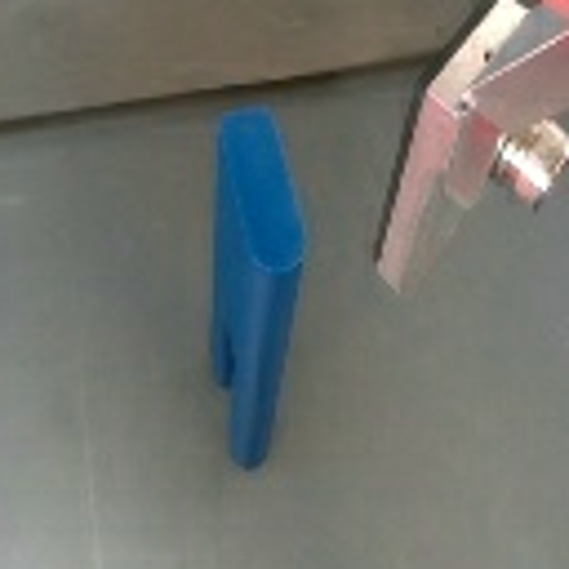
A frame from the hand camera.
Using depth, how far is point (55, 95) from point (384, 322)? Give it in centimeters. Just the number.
15.7
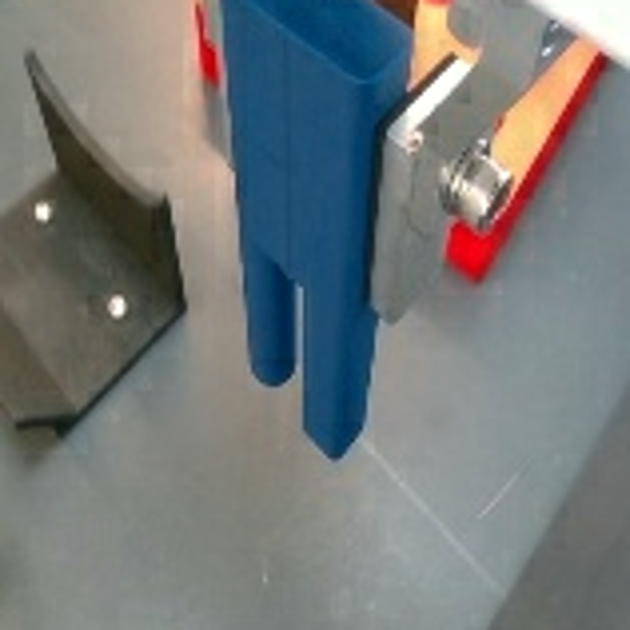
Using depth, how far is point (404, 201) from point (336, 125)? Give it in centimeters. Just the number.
1.5
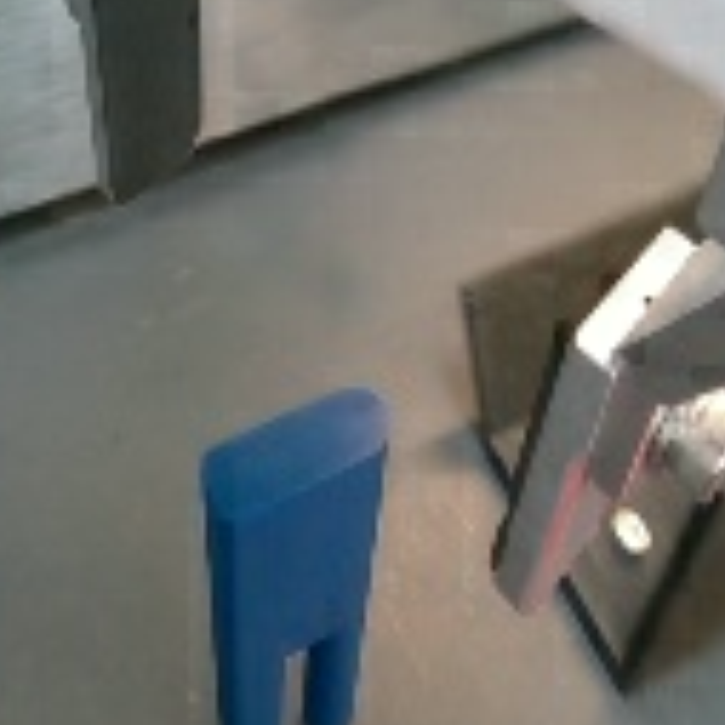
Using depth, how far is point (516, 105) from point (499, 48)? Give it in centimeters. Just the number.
2.7
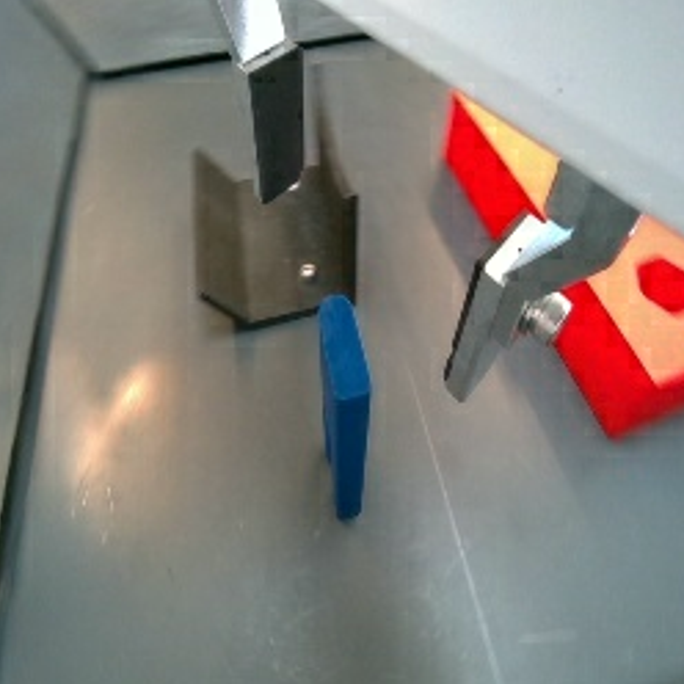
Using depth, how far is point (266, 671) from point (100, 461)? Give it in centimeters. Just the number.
13.9
